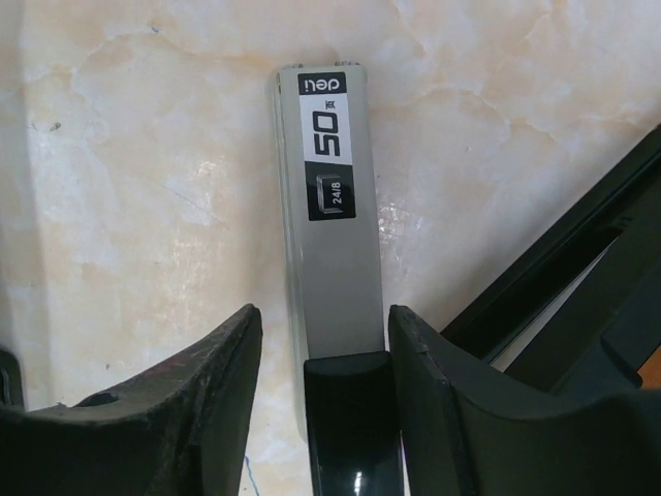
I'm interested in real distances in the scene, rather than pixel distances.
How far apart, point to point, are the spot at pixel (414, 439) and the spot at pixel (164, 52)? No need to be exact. approx. 139 millimetres
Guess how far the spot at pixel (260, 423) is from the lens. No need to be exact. approx. 189 millimetres
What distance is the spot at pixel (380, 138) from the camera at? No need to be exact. approx. 160 millimetres
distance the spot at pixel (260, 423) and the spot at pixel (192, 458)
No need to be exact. approx. 122 millimetres
